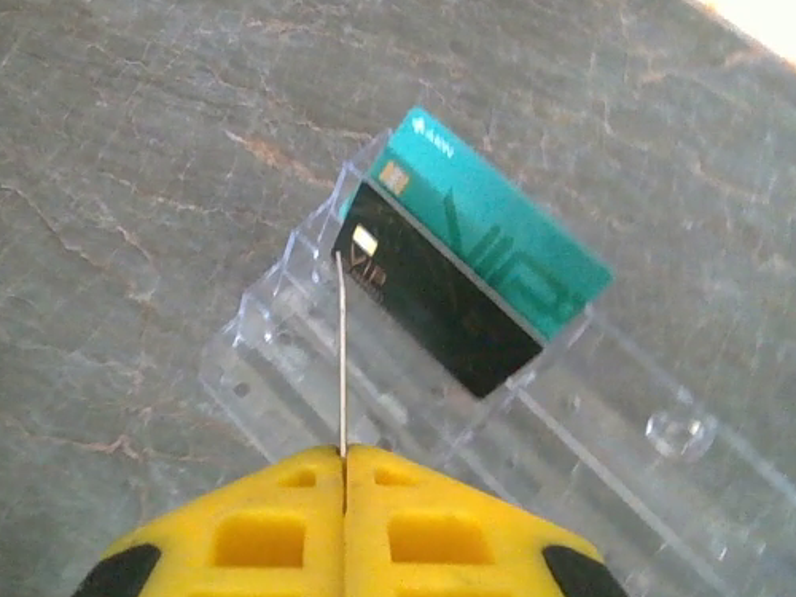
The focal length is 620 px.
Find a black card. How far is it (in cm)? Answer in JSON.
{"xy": [394, 260], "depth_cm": 23.8}
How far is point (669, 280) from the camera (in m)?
0.337
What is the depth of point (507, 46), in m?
0.398
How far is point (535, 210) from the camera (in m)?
0.212
